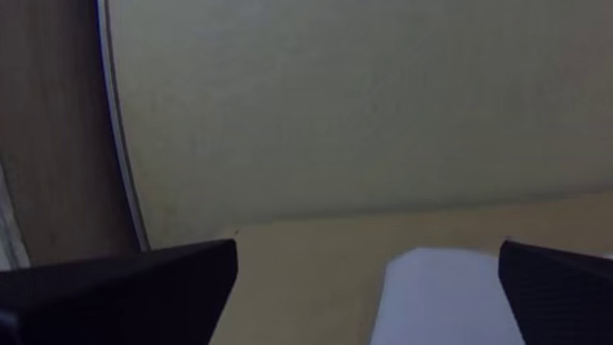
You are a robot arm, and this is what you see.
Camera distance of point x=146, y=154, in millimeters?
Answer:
651
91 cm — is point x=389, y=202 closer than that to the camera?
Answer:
yes
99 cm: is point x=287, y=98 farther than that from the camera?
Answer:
no
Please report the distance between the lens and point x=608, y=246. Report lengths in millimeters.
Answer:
361
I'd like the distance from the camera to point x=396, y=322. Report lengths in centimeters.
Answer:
31.3
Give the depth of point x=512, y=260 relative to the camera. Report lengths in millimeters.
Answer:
93
